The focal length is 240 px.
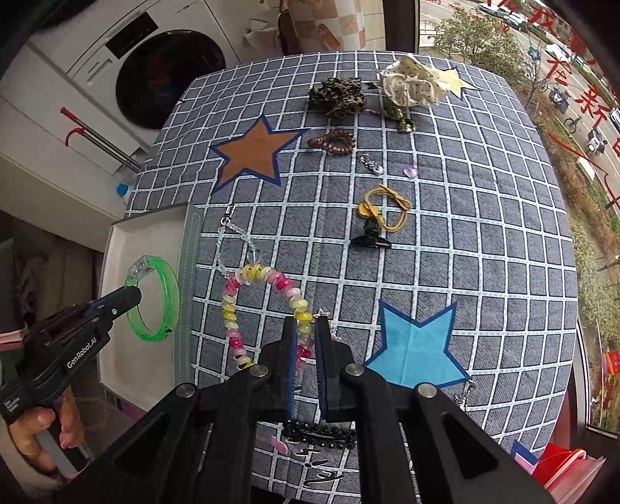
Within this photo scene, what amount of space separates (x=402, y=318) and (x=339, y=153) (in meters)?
0.211

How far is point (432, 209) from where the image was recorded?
0.786 ft

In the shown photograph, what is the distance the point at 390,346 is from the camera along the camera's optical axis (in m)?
0.218

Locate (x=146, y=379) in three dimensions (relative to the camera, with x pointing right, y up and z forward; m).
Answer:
(-0.237, -0.173, 0.272)

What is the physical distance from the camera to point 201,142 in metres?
0.350

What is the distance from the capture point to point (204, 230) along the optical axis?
304 millimetres

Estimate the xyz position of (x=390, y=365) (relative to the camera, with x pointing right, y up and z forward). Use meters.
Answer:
(0.087, -0.101, 0.213)

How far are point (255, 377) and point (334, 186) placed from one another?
9.60 inches

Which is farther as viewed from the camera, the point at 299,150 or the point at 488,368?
the point at 299,150

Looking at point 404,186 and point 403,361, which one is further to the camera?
point 404,186

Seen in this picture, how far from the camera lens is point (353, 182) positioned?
10.54 inches

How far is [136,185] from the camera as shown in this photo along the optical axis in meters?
0.364

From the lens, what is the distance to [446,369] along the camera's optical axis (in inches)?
7.76

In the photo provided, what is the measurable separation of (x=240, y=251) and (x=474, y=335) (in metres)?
0.286

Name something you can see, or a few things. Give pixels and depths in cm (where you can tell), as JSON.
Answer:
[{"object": "bangle", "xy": [171, 295]}, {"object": "brown coil tie", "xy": [333, 142]}, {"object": "black clip", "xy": [322, 434], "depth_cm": 20.5}, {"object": "yellow hair tie", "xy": [384, 211]}, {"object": "clear bead chain", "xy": [233, 240]}, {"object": "tray", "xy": [147, 233], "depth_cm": 33.0}]

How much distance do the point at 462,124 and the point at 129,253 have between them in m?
0.584

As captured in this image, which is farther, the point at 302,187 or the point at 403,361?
the point at 302,187

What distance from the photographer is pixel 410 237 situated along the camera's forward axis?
0.239m
